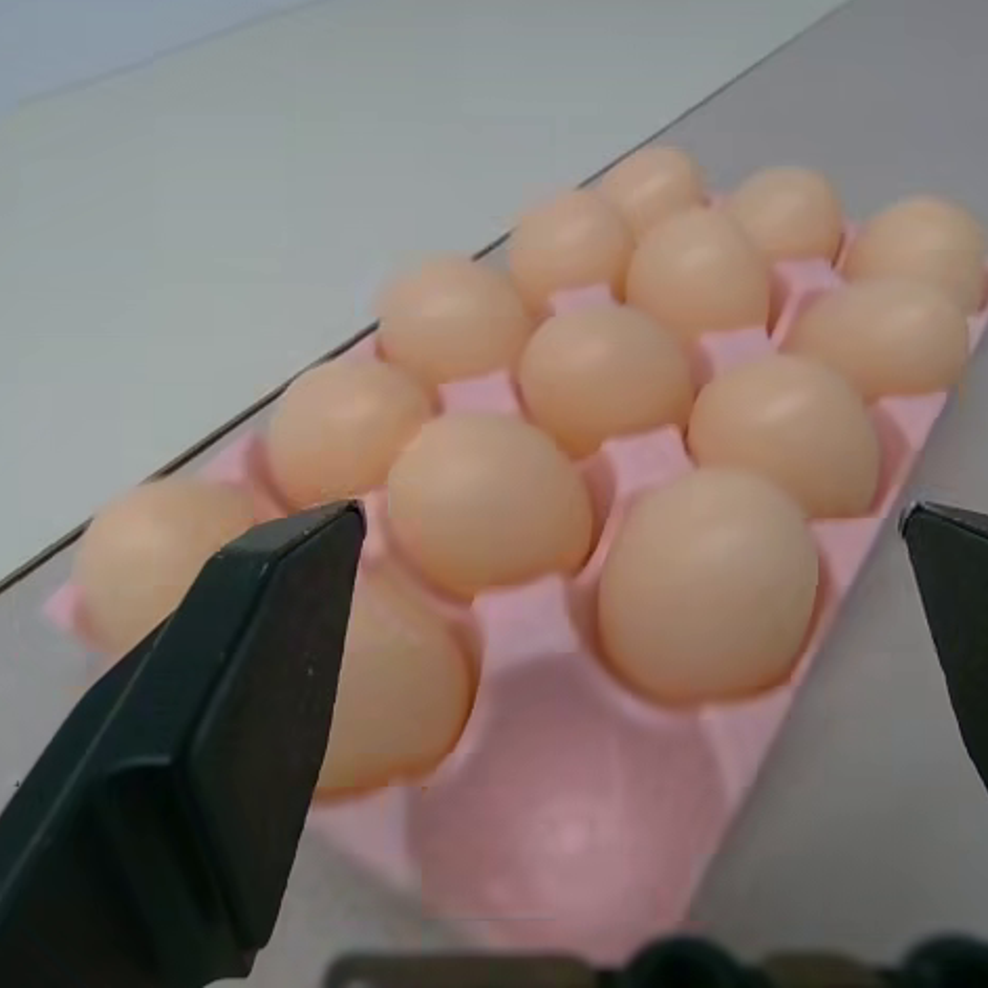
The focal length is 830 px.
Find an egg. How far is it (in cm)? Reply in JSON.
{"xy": [781, 420], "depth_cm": 16.4}
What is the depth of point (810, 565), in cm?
14.8
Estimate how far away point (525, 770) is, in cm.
14.1
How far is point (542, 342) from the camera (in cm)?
18.6
